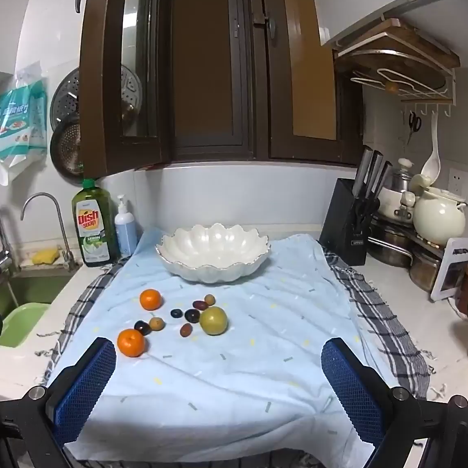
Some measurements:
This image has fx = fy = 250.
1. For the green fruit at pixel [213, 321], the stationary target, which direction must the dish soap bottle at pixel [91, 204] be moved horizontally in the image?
right
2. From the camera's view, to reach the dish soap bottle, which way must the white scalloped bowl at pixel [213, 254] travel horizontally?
left
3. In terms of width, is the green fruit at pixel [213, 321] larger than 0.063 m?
no
